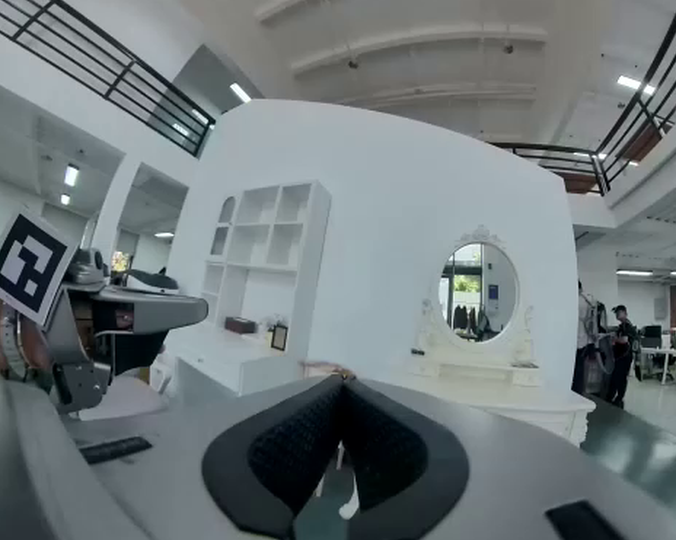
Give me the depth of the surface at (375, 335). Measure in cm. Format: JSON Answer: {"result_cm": 130.1}
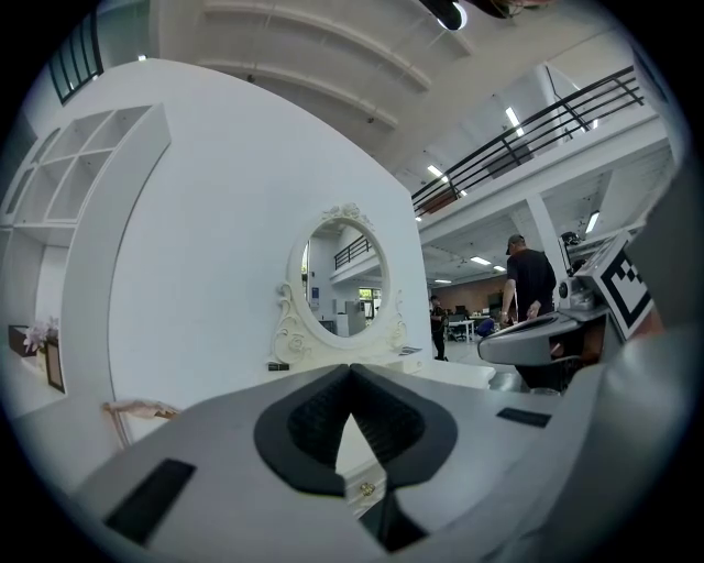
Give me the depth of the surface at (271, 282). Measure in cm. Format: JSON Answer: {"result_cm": 61.0}
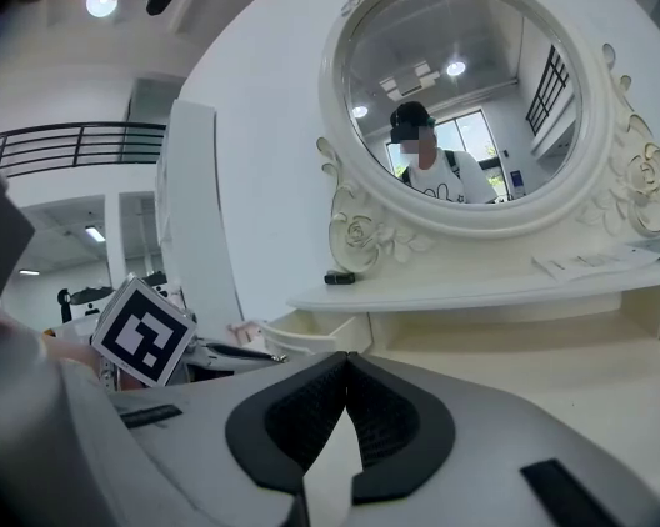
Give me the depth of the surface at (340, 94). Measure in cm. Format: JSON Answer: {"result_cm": 31.5}
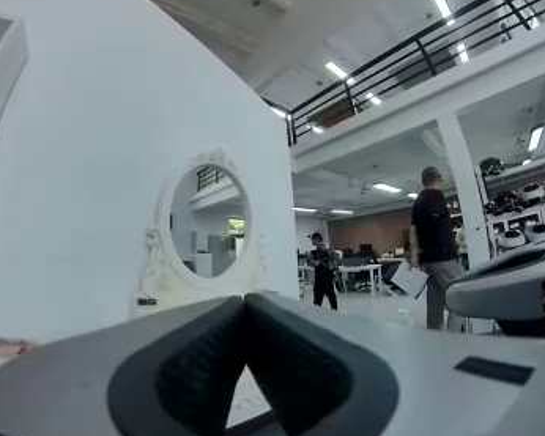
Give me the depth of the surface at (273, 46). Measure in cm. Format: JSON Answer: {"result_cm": 460.2}
